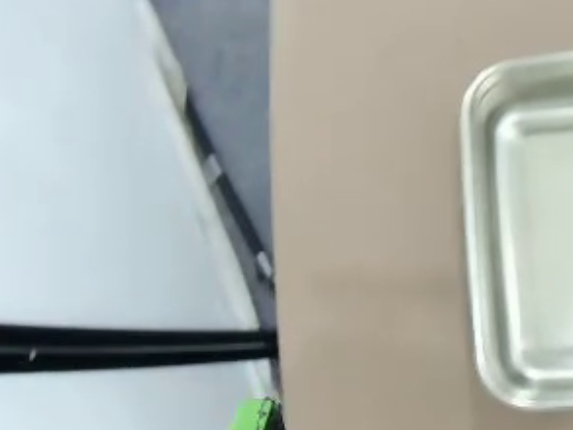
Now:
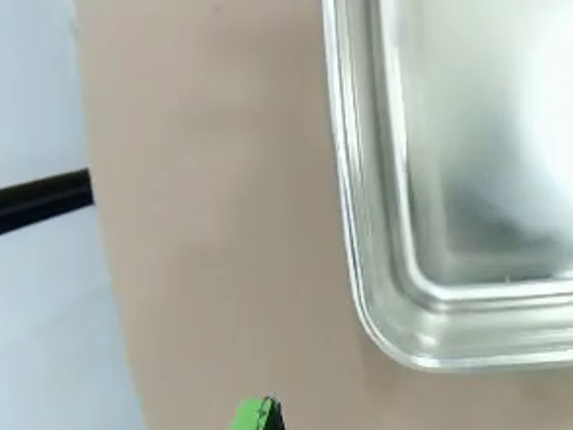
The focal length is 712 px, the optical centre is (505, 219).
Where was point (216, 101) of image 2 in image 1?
[379, 237]
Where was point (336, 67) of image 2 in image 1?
[471, 206]
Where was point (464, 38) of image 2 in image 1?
[554, 198]
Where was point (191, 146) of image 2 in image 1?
[358, 267]
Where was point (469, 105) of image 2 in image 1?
[558, 243]
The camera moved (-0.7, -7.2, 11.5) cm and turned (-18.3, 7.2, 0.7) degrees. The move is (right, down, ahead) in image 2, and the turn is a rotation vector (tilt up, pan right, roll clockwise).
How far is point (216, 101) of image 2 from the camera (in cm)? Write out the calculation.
Match in image 1: (379, 237)
Lens distortion: too large to triangulate
Depth by eye ≈ 28.5 cm
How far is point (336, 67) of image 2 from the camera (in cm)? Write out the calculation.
Match in image 1: (471, 206)
Lens distortion: small
Corrected for the turn = (471, 206) rotated by (18.3, -7.2, -0.7) degrees = (373, -32)
Parallax in y = -32 − 67 = -99 px
Pixels from centre = -32 − 219 = -251 px
Depth = (focal length × move down − pixels from centre × move ahead) / parallax = (712 × (-7.2) − (-251) × 11.5) / (-99) = (-5126.4 − (-2886.5)) / (-99) = -2239.9 / (-99) = 22.6 cm
